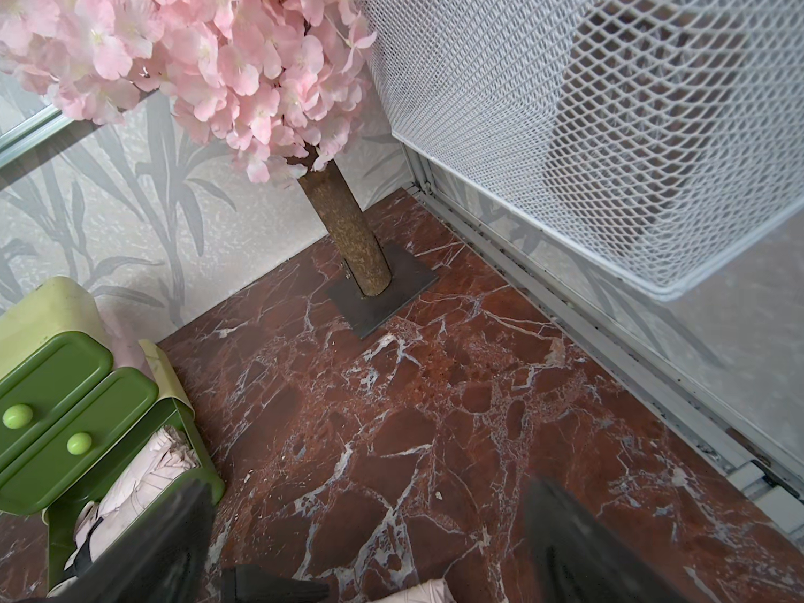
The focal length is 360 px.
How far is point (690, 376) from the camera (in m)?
0.357
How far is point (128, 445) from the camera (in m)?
0.513
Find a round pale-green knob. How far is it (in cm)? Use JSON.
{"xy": [17, 416], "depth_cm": 39.0}
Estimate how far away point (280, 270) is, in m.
0.737
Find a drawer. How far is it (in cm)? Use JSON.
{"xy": [60, 456], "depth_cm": 44.4}
